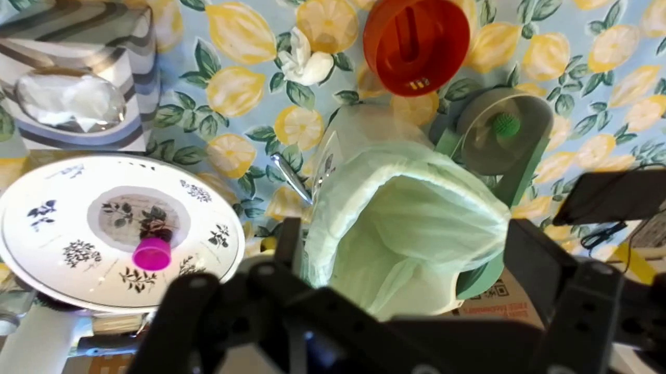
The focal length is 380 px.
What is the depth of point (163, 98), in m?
0.505
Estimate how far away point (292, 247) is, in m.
0.130
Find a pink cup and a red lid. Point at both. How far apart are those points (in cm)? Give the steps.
Pink cup: at (151, 257), depth ≈ 63.2 cm
Red lid: at (417, 29), depth ≈ 49.9 cm
Gap in the image plane ≈ 52.3 cm
Depth gap = 63.2 - 49.9 = 13.3 cm
Distance = √(gap in the image plane² + depth gap²) = √(52.3² + 13.3²) = 54.0 cm
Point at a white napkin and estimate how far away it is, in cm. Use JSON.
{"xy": [306, 68], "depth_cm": 47.5}
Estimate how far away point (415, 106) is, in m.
0.589
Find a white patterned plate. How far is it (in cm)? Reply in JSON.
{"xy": [79, 206], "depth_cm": 58.0}
